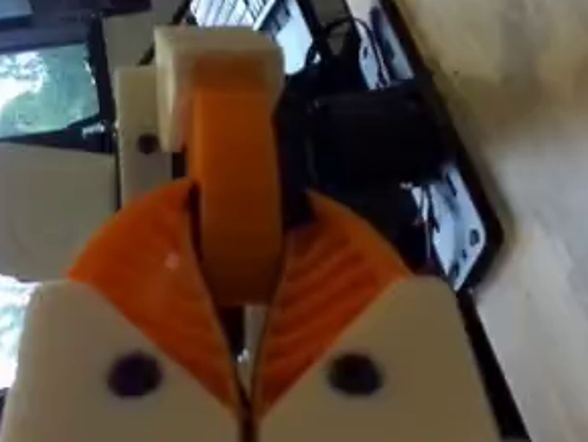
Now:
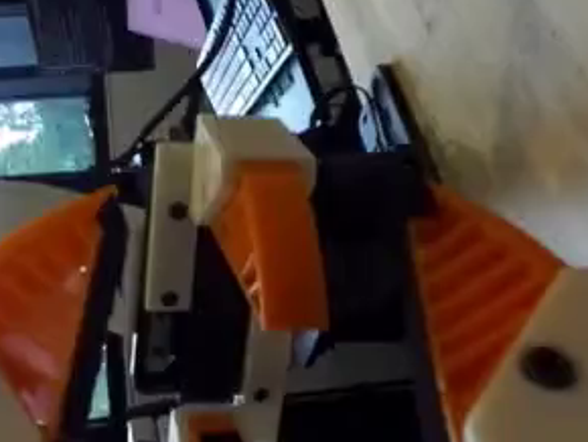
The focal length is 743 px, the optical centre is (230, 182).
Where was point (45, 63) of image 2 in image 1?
[40, 12]
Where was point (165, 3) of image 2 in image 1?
out of view
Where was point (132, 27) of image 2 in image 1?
out of view
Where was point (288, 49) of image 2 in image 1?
out of view
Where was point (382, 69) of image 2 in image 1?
out of view
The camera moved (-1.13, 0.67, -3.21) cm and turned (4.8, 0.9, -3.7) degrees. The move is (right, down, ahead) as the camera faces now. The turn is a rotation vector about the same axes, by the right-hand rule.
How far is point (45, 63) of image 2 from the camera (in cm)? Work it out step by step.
Match in image 1: (40, 12)
Lens distortion: small
Corrected for the turn = (40, 12) rotated by (-4.8, -0.9, 3.7) degrees = (40, 64)
Parallax in x = 40 - 45 = -5 px, too small to triangulate
Estimated depth ≈ 232.0 cm
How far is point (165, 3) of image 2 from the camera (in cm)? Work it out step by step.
Match in image 1: out of view, so can't triangulate
Estimated depth ≈ 215.9 cm
